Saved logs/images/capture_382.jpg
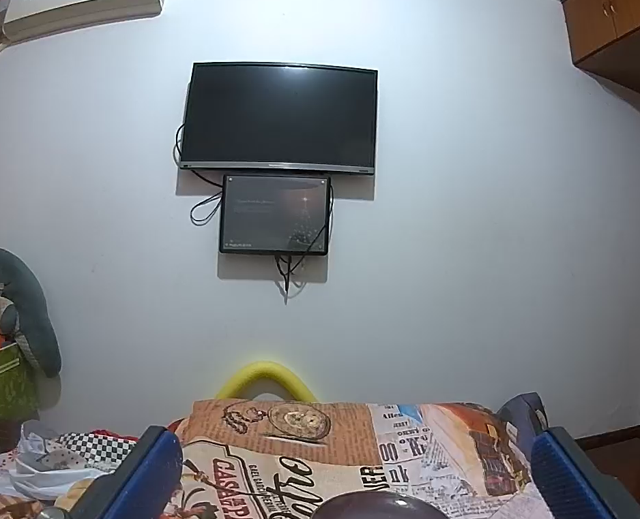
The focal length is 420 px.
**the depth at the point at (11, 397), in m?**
1.21 metres or so.

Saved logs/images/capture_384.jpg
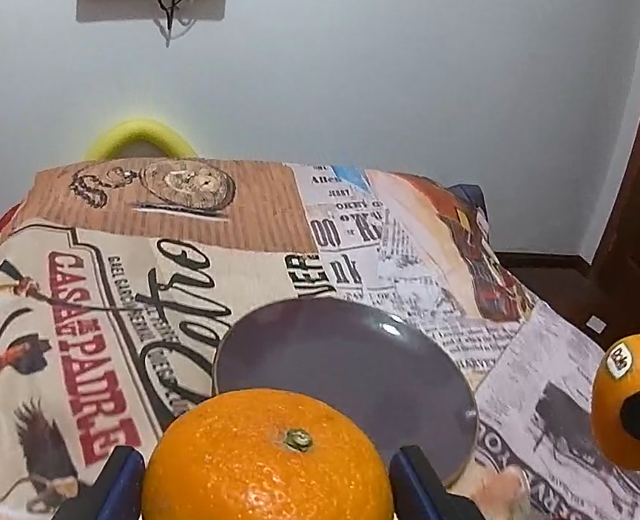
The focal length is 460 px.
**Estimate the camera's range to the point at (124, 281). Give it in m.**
It's 0.41 metres away.

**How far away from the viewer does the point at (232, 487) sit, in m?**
That's 0.09 metres.

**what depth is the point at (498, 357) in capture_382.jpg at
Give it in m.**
1.66 metres, roughly.

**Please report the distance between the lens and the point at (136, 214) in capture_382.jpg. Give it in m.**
Roughly 1.51 metres from the viewpoint.

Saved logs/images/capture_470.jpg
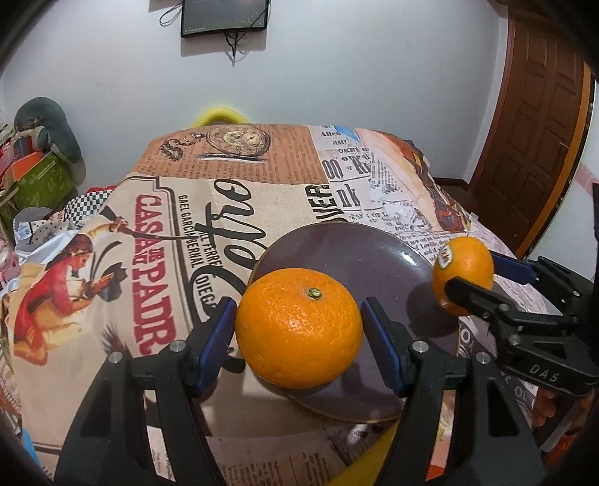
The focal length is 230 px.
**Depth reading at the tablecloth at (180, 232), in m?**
Estimated at 0.25 metres.

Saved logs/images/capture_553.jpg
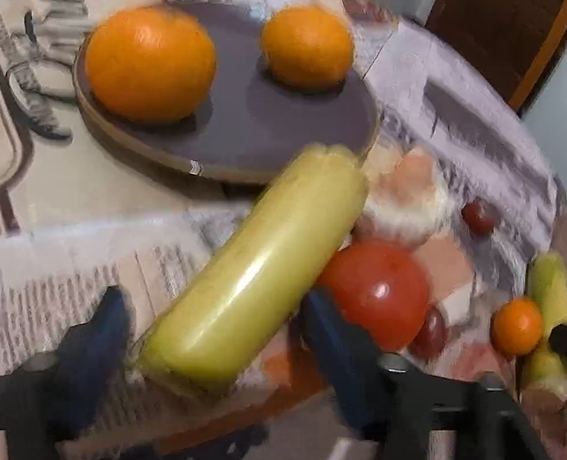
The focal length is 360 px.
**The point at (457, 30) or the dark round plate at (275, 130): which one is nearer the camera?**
The dark round plate at (275, 130) is nearer.

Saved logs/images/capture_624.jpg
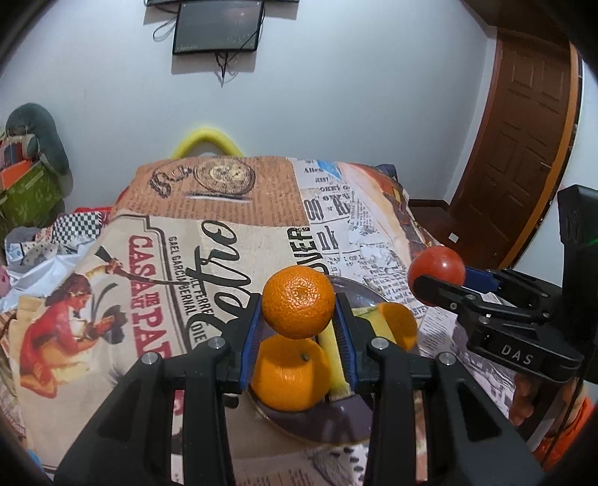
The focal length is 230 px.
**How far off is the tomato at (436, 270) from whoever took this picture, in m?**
The tomato at (436, 270) sits about 0.15 metres away.

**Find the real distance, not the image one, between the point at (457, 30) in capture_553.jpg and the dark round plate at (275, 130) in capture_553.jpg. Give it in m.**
I'd say 2.12 metres.

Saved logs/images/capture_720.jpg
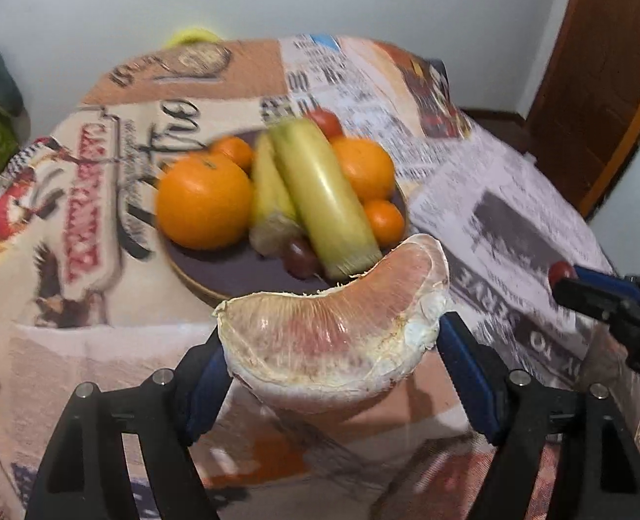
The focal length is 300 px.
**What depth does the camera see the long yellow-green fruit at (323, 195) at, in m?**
I'd say 0.18 metres.

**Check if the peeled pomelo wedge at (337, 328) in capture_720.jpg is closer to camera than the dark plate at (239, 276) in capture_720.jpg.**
Yes

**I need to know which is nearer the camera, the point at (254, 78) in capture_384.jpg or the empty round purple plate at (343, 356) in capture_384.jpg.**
The empty round purple plate at (343, 356) in capture_384.jpg is in front.

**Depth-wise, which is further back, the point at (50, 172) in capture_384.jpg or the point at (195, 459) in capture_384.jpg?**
The point at (50, 172) in capture_384.jpg is the farther one.

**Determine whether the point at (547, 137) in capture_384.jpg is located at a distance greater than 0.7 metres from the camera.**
Yes

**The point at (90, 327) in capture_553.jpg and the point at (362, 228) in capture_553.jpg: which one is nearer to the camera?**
It's the point at (90, 327) in capture_553.jpg.

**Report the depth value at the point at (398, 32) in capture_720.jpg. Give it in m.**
Depth: 1.09 metres.

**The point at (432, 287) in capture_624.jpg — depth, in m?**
About 0.14 metres.

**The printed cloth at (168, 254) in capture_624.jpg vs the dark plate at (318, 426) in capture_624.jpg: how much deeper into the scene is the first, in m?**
About 0.14 metres.

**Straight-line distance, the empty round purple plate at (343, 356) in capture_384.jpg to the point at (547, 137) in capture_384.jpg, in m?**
~1.77 metres

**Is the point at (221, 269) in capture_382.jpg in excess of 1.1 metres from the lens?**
Yes

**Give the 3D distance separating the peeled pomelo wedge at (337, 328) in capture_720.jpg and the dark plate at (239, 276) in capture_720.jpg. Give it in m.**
Somewhere around 0.10 metres.

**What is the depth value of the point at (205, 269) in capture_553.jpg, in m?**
Somewhere near 0.12 metres.

